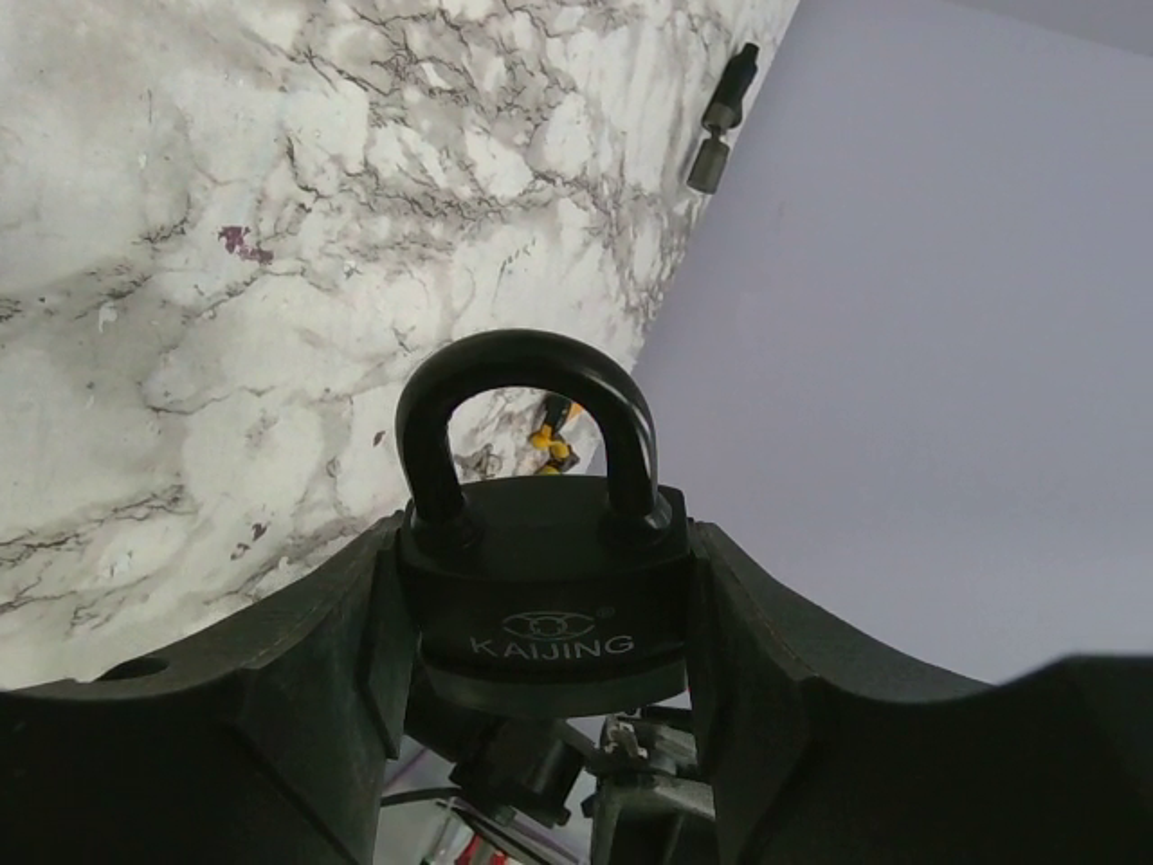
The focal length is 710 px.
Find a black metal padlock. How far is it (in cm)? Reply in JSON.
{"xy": [546, 584], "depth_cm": 12.0}
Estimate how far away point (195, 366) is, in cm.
23.8
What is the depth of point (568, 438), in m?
0.682
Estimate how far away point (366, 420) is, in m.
0.349
